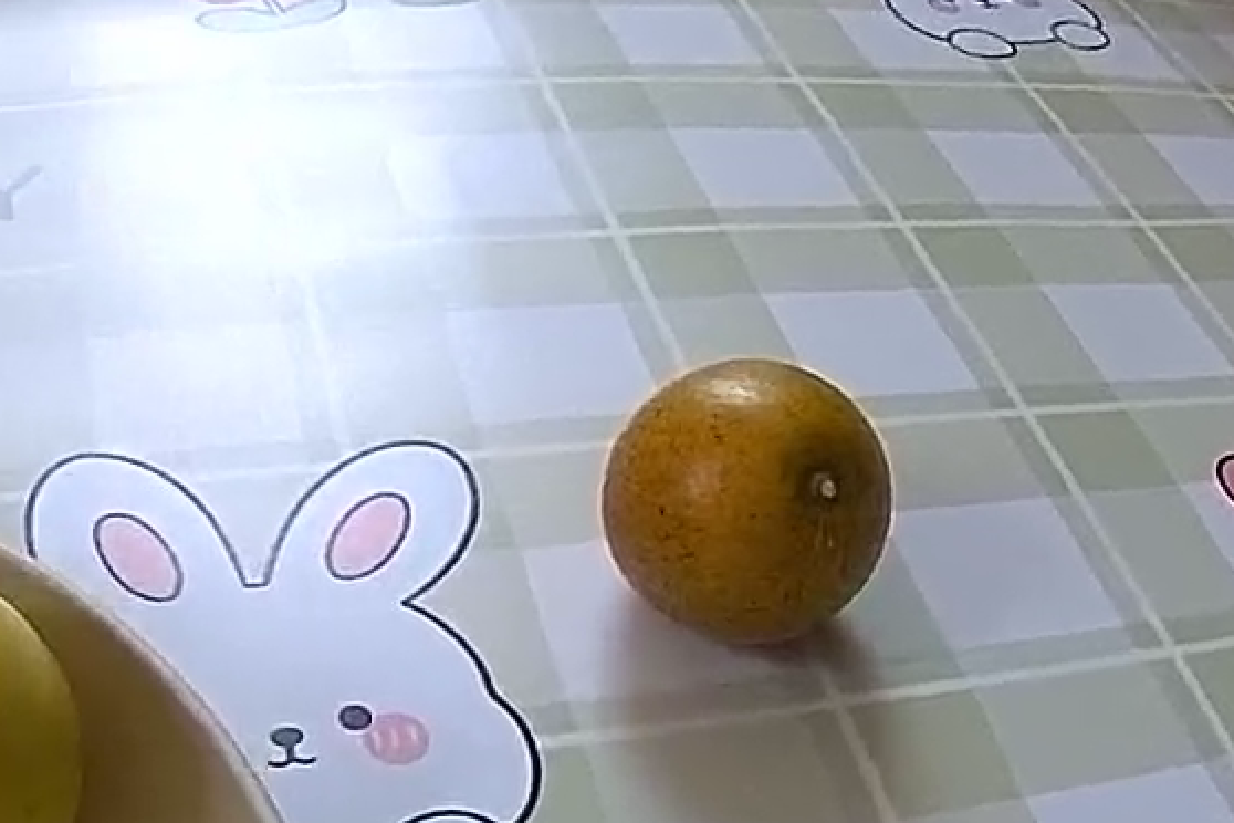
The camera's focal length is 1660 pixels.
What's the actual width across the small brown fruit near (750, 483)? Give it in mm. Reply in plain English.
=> The small brown fruit near (750, 483): about 42 millimetres.
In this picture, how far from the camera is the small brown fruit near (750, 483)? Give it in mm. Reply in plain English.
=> Around 230 millimetres.
